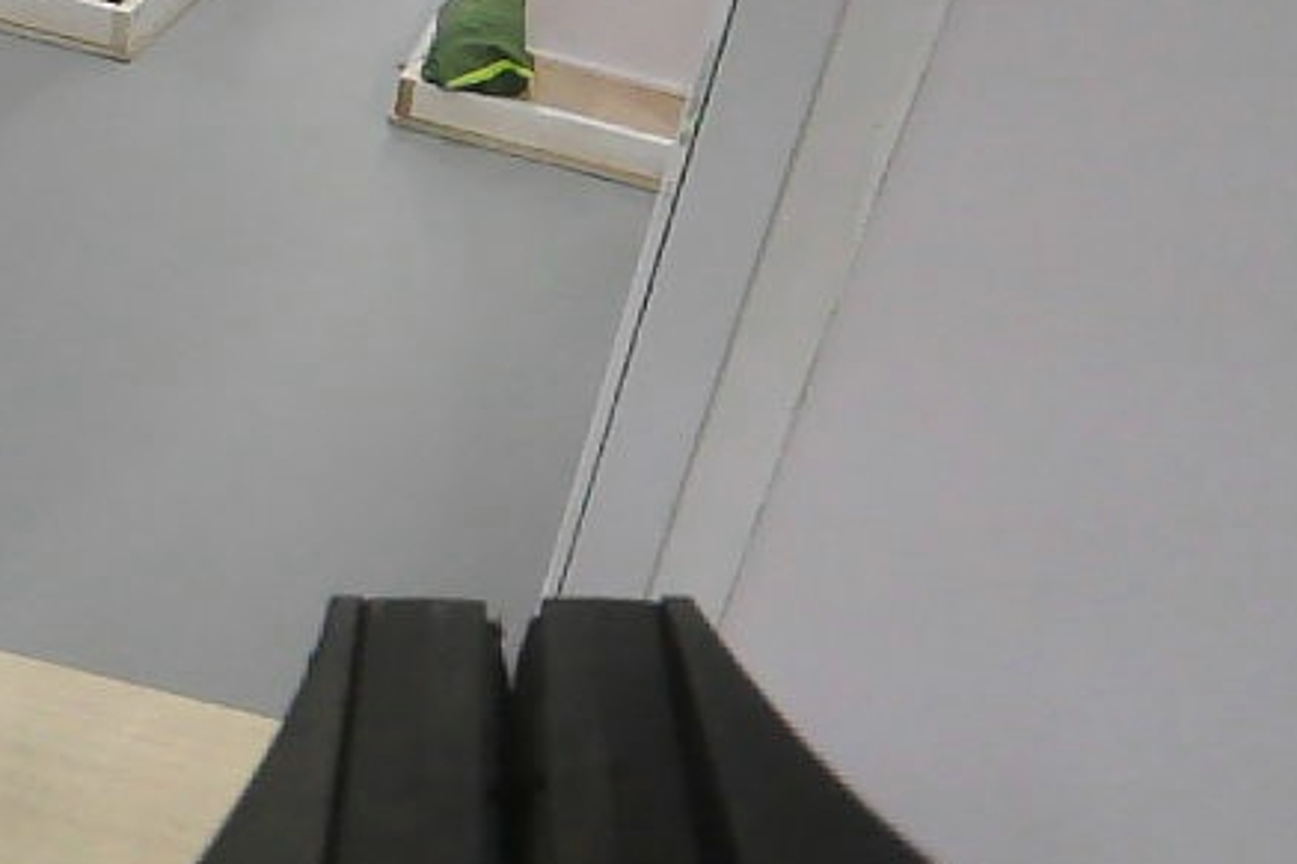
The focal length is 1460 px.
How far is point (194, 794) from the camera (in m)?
1.309
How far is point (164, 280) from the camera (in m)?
2.079
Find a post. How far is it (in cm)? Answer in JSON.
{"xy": [808, 93], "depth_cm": 45.6}
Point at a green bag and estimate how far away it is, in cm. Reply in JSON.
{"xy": [479, 34], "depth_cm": 273.2}
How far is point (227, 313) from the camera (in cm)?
203.9
